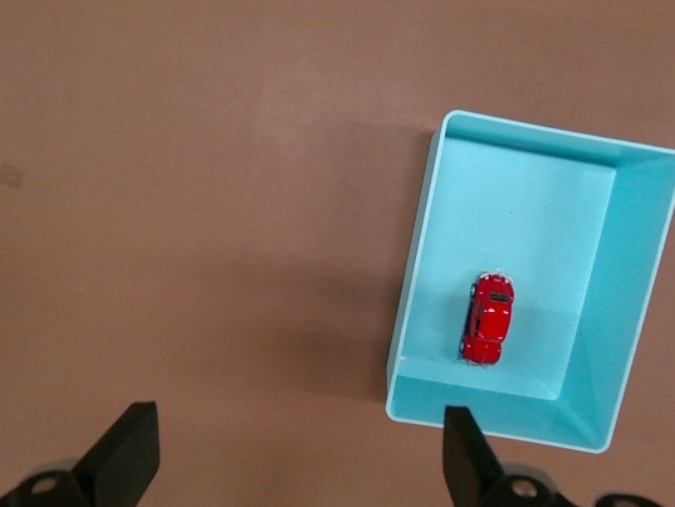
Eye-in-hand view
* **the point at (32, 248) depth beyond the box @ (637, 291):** 3 inches
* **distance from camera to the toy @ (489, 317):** 21 inches
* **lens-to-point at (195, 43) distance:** 21 inches
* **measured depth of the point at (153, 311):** 23 inches
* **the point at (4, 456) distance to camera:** 25 inches
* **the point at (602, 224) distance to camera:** 23 inches
